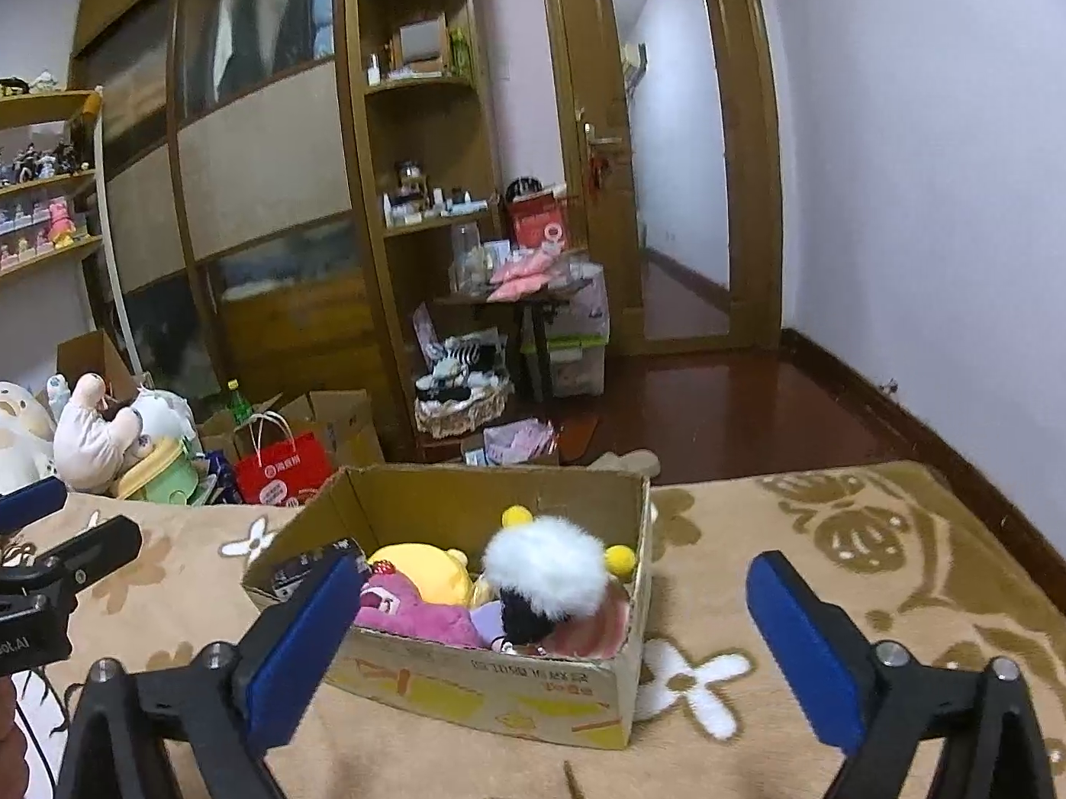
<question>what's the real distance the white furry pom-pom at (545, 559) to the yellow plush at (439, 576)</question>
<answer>Around 153 millimeters.</answer>
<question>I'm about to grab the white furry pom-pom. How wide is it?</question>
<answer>Probably around 59 millimeters.</answer>
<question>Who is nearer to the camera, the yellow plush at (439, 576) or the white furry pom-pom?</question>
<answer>The white furry pom-pom, it seems.</answer>
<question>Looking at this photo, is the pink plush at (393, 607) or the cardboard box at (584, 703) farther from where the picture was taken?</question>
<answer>The pink plush is farther.</answer>
